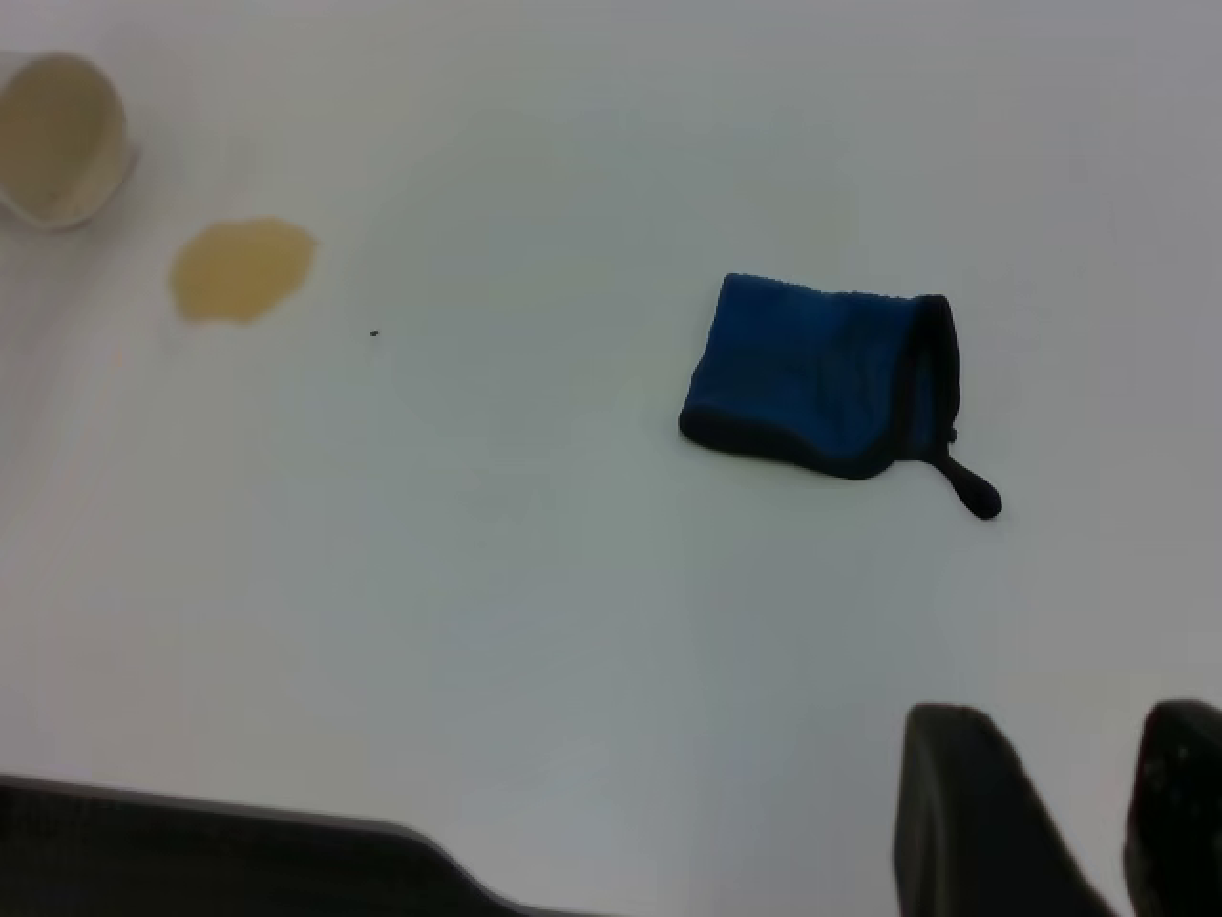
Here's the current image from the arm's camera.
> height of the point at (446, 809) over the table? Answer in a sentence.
Its height is 0.000 meters.
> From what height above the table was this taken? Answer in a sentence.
It's 0.470 meters up.
